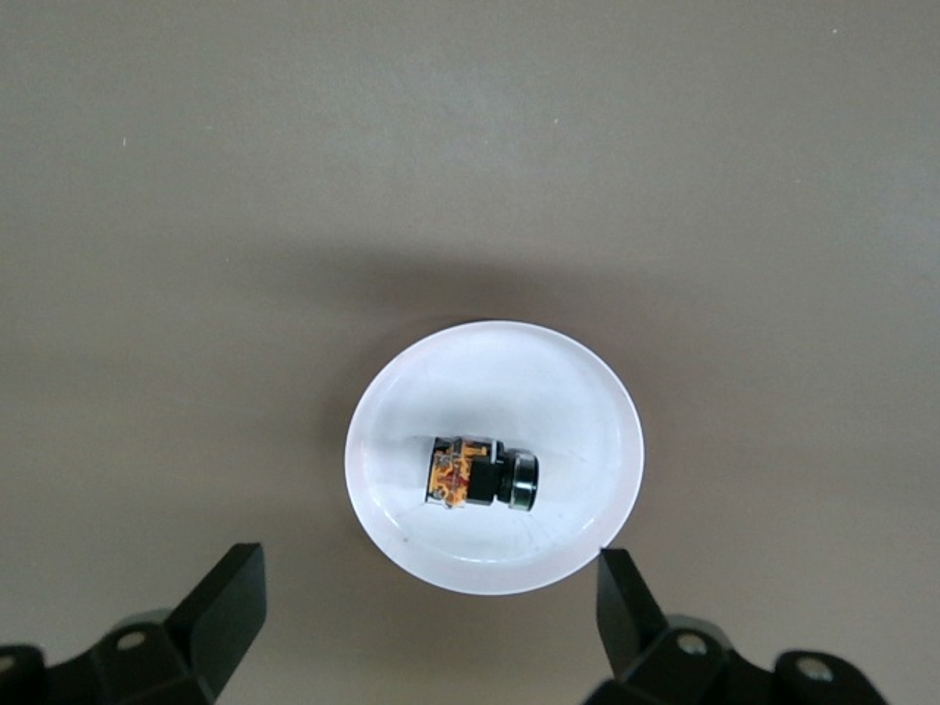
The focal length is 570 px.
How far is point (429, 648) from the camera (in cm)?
40.5
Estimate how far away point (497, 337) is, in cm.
34.6
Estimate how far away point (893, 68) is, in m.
0.319
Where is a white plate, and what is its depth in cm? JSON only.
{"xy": [520, 385], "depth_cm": 35.7}
